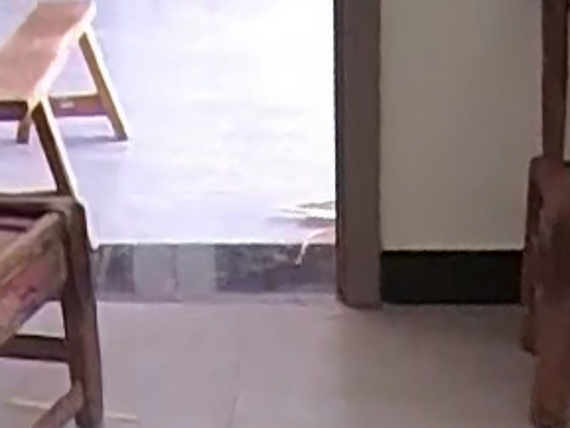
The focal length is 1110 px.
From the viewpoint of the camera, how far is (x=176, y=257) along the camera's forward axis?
2.399 meters

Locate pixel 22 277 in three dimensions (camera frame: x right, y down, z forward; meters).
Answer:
(-0.337, 0.081, 1.464)

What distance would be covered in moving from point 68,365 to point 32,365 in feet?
0.180

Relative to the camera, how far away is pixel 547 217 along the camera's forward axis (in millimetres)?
1478

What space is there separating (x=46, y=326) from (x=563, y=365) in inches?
28.77

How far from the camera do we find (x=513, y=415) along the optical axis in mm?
1590

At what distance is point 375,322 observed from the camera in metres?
1.901

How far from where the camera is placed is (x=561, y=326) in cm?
156.0

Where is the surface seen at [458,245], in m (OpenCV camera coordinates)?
(0.315, 0.057, 1.996)

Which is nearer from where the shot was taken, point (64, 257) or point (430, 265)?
point (64, 257)

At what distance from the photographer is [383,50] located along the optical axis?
5.119ft

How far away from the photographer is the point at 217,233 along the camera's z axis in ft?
8.717

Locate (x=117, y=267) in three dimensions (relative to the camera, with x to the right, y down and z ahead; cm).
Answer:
(-34.3, 10.9, 231.4)

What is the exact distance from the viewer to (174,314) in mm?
2051

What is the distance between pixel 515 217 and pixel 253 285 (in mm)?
634

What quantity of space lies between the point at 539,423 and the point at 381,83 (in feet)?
1.779

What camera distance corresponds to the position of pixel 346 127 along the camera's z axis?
163.5 cm

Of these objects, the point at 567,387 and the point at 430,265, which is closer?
the point at 567,387

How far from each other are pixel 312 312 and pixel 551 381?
50.3cm

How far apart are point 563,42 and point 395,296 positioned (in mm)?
739
